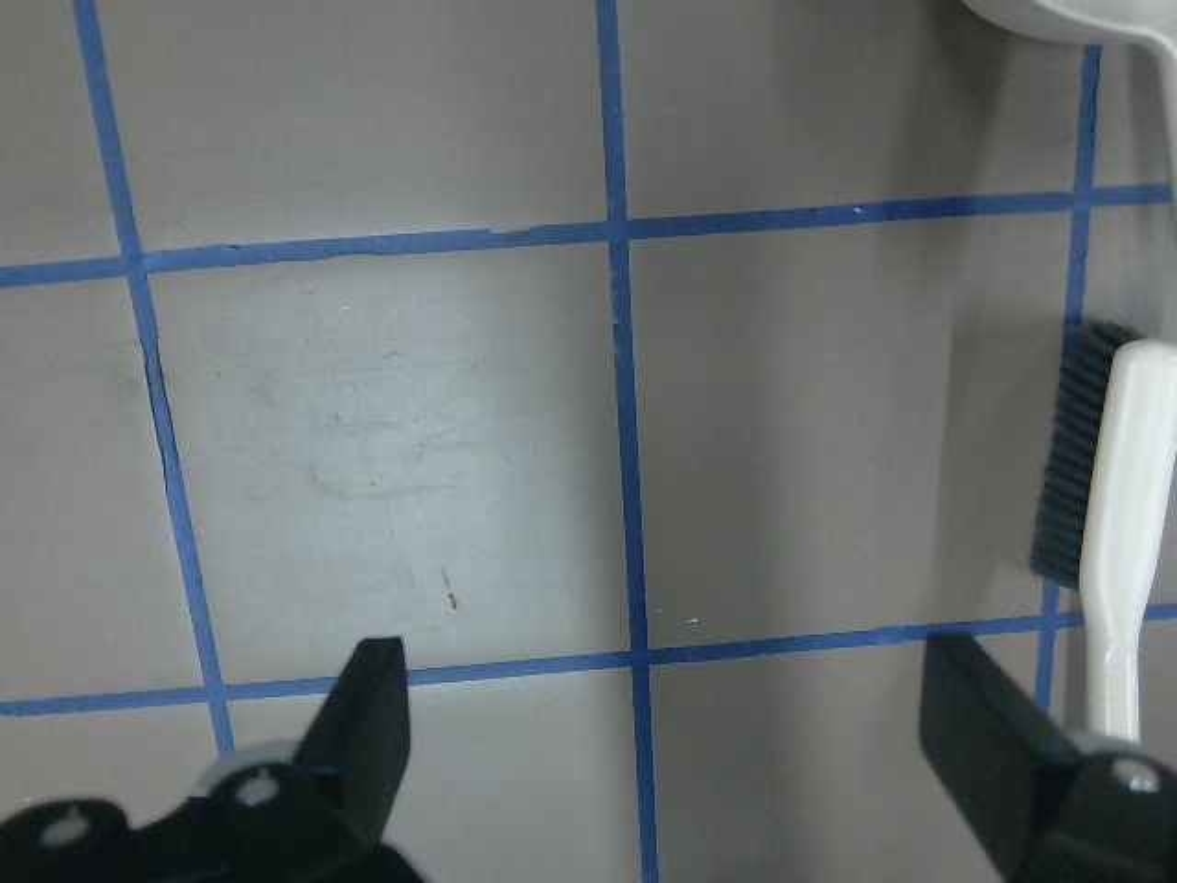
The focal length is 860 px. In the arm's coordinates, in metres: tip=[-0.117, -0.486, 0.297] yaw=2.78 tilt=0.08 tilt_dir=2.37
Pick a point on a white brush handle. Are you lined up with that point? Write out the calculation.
White brush handle: pixel (1137, 431)
Going straight down, the gripper lands at: (597, 379)
Error right in the picture: about 0.259 m
Error up in the picture: about -0.024 m
Picture right, in the arm's axes = (cos(yaw), sin(yaw)) = (cos(2.78), sin(2.78)) = (-0.935, 0.354)
Picture up, in the arm's axes = (-sin(yaw), cos(yaw)) = (-0.354, -0.935)
Move = error right * picture right + error up * picture up = 0.259 * (-0.935, 0.354) + (-0.024) * (-0.354, -0.935) = (-0.234, 0.114) m
Goal = tip + move = (-0.117, -0.486) + (-0.234, 0.114) = (-0.351, -0.372) m
Distance to move = sqrt((-0.234)^2 + 0.114^2) = 0.260 m
Lined up (within 0.02 m)? 0.260 >= 0.02, so no
